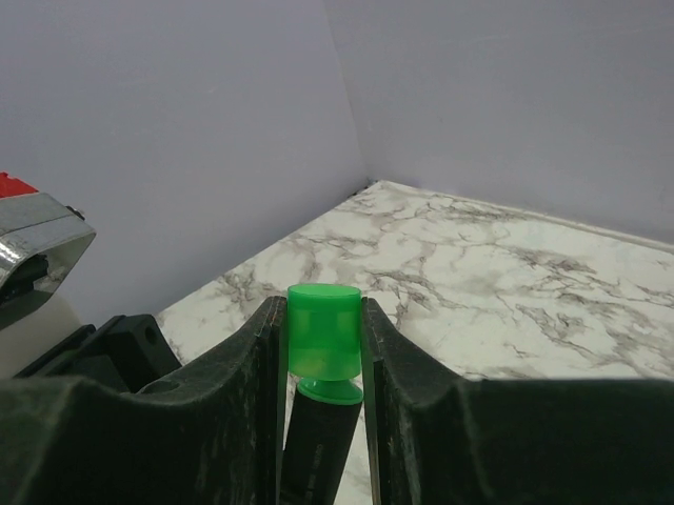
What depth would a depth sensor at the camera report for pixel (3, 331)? 14.0 cm
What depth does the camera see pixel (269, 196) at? 73.8 cm
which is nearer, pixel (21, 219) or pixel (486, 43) pixel (21, 219)
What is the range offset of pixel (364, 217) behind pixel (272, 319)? 58.6 cm
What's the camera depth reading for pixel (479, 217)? 61.7 cm
